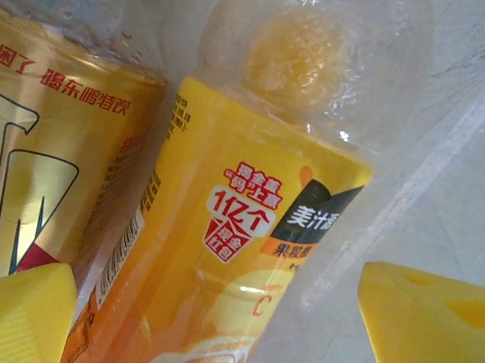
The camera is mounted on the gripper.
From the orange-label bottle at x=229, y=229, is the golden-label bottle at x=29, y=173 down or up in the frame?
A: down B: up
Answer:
B
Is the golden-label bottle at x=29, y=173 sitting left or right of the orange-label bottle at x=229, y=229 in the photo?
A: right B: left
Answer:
B
